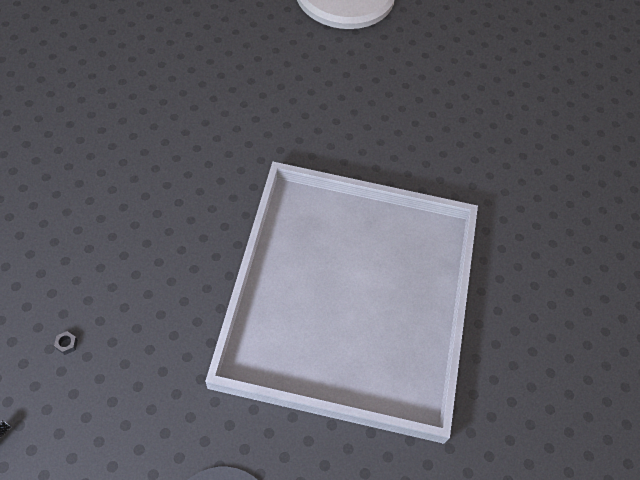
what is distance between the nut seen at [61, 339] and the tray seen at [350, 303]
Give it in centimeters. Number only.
25.1
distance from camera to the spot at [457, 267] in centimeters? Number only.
64.8
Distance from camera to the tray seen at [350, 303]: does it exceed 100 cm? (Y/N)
N
